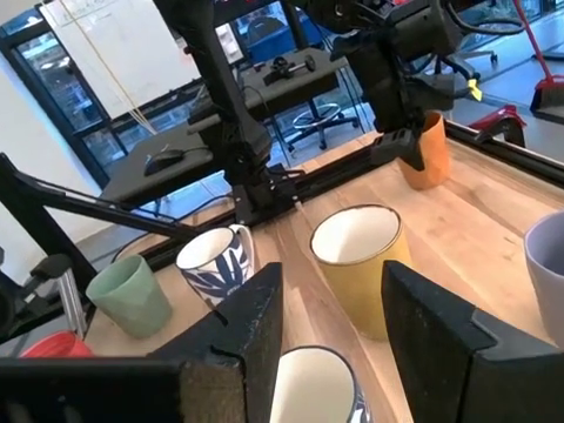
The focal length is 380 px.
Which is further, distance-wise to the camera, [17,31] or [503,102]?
[17,31]

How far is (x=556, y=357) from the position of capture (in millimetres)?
42

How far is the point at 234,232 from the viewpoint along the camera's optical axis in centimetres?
50.3

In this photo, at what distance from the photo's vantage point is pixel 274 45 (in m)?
3.187

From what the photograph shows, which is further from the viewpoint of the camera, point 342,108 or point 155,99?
point 342,108

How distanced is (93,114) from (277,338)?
3744 mm

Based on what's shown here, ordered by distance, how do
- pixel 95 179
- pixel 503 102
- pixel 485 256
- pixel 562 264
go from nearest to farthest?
1. pixel 562 264
2. pixel 485 256
3. pixel 503 102
4. pixel 95 179

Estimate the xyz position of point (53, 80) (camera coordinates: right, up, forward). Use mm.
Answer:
(-1879, 1079, 3208)

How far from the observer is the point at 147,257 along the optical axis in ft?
2.490

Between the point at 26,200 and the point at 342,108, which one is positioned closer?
the point at 26,200

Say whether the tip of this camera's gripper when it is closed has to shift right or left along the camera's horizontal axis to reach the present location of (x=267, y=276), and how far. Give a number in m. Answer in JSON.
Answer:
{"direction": "left", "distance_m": 0.019}

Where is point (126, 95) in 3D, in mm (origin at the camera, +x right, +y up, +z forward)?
(-1219, 909, 3045)

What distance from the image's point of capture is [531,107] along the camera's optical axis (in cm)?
247.5

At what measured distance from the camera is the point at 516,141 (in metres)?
0.613

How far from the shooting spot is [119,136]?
3309 mm

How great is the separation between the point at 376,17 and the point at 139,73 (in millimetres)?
2973

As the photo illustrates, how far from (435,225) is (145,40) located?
117.62 inches

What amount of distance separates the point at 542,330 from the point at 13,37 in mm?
3885

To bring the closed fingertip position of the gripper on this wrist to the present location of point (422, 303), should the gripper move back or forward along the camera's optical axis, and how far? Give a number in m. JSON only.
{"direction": "back", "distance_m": 0.033}

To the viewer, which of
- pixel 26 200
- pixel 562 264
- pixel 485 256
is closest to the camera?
pixel 562 264

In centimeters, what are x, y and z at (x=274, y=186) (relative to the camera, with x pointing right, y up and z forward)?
(-1.3, 4.8, 73.2)

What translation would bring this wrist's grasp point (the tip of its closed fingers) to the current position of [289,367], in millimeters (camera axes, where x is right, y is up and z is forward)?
(-9, -99, 179)

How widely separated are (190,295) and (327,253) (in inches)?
12.56

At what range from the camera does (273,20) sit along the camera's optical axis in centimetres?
309.6

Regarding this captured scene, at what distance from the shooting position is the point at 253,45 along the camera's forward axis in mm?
3184

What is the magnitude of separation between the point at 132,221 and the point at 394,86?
498mm

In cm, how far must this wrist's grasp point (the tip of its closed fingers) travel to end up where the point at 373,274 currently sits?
24.2
